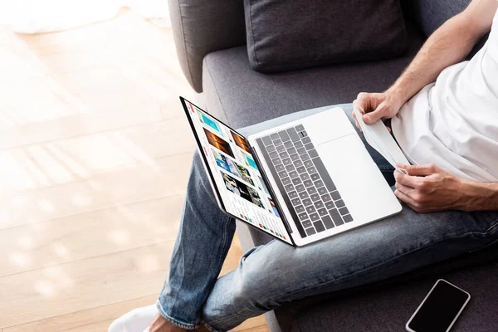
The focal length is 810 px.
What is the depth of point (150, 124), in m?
2.132
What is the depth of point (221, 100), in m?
1.782
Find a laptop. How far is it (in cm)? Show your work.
Position in the image: (293, 175)
Edge pixels: (198, 148), (399, 203)
Apparent size = √((399 − 198)² + (203 − 148)²) = 208 px
Actual size ≈ 37.8 cm
Depth = focal length × actual size / apparent size = 810 × 37.8 / 208 = 147.2 cm
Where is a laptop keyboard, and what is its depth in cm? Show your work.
Position in the image: (304, 181)
Edge pixels: (276, 133), (329, 228)
Apparent size = √((329 − 276)² + (228 − 133)²) = 109 px
Actual size ≈ 20.2 cm
Depth = focal length × actual size / apparent size = 810 × 20.2 / 109 = 150.1 cm
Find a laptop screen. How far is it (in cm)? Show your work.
Position in the image: (236, 174)
Edge pixels: (183, 100), (288, 242)
Apparent size = √((288 − 183)² + (242 − 100)²) = 177 px
Actual size ≈ 30.8 cm
Depth = focal length × actual size / apparent size = 810 × 30.8 / 177 = 140.9 cm
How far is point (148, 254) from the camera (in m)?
1.863
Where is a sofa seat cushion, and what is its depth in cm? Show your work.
Position in the image: (290, 87)
Edge pixels: (204, 95), (408, 62)
Apparent size = √((408 − 204)² + (95 − 62)²) = 207 px
Actual size ≈ 45.6 cm
Depth = focal length × actual size / apparent size = 810 × 45.6 / 207 = 178.4 cm
